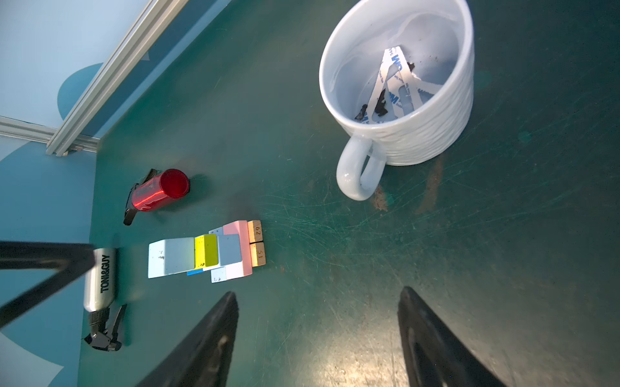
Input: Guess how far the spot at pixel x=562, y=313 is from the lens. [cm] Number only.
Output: 13.8
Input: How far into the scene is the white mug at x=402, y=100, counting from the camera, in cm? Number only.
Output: 19.8
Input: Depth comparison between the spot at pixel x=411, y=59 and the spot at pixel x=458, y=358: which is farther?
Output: spot at pixel x=411, y=59
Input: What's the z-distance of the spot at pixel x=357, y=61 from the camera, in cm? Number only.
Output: 18.4
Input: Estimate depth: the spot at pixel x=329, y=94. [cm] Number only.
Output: 15.7
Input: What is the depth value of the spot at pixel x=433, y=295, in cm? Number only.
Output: 17.5
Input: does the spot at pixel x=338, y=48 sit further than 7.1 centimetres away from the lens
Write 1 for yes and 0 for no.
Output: 1
